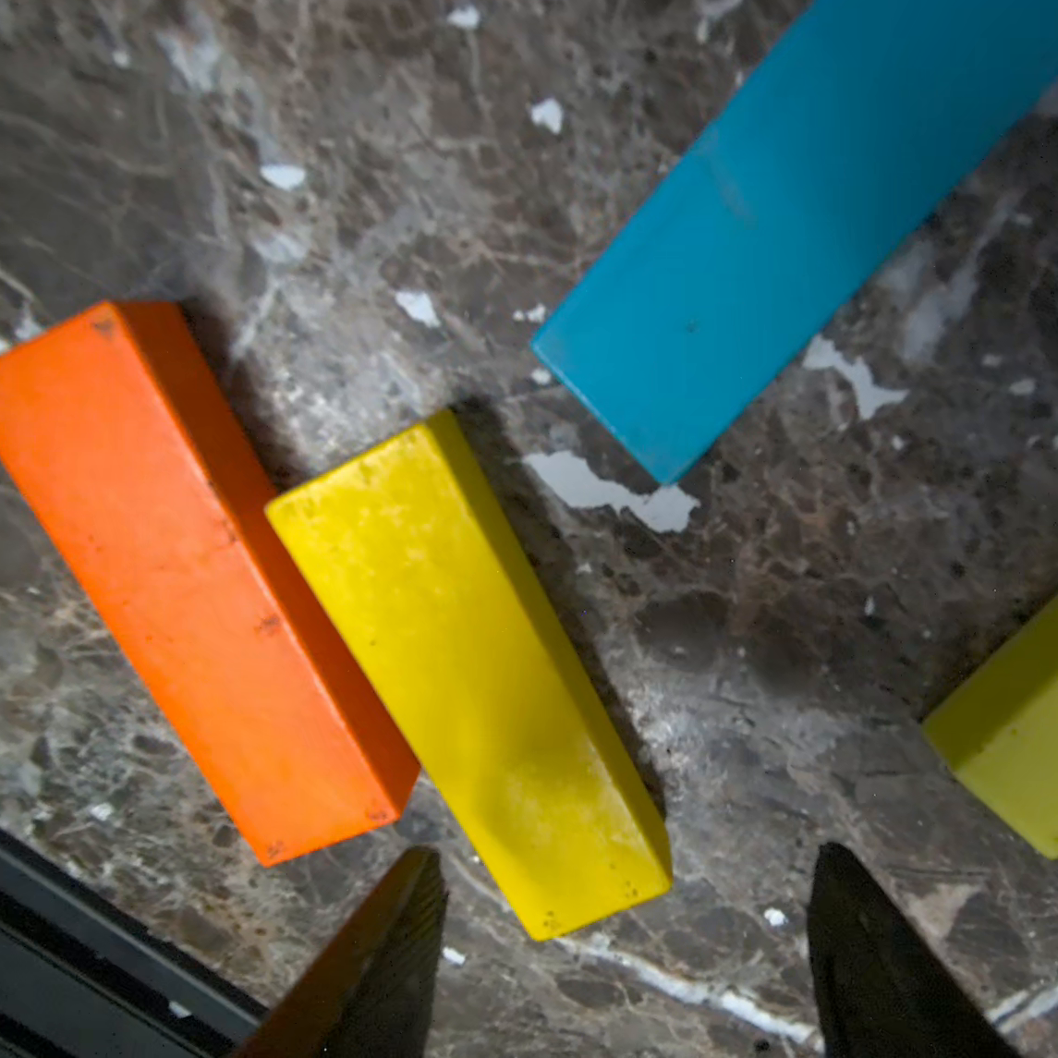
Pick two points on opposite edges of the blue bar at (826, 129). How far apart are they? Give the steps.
Actual size ≈ 2.9 cm
Edge pixels: (759, 66), (923, 221)
Size in the image = √((923 − 759)² + (221 − 66)²) = 226 px
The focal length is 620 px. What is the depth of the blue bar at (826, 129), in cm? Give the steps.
Depth = focal length × actual size ÷ size in the image = 620 × 2.9 ÷ 226 = 8.0 cm
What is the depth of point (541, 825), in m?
0.111
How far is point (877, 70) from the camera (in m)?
0.080
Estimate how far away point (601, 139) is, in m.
0.096
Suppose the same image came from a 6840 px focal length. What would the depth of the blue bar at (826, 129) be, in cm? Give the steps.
Depth = focal length × actual size ÷ size in the image = 6840 × 2.9 ÷ 226 = 87.8 cm
